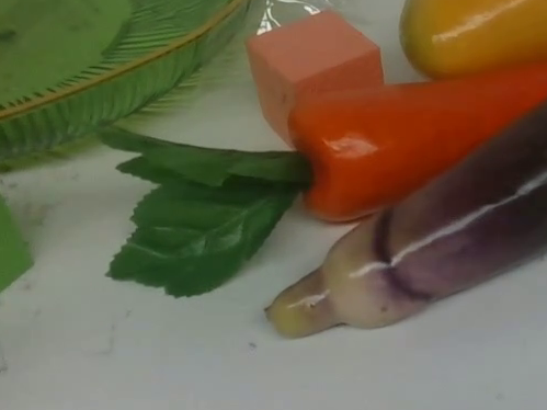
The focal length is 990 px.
> Work out how far the aubergine at x=540, y=183 is from the camera's viewpoint. (in inches) Return JSON.
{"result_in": 11.1}
> Find the depth of the point at x=426, y=289. (in inches) Return JSON.
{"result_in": 11.1}
> The point at x=297, y=284 or the point at x=535, y=43, which one's closer? Return JSON.
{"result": "point at x=297, y=284"}
> Report the depth value at the point at x=299, y=216. (in inches) Return JSON.
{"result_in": 13.1}
> Checking: how far is the point at x=535, y=43 from the aubergine at x=540, y=183, in inches? Return JSON.
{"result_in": 3.2}
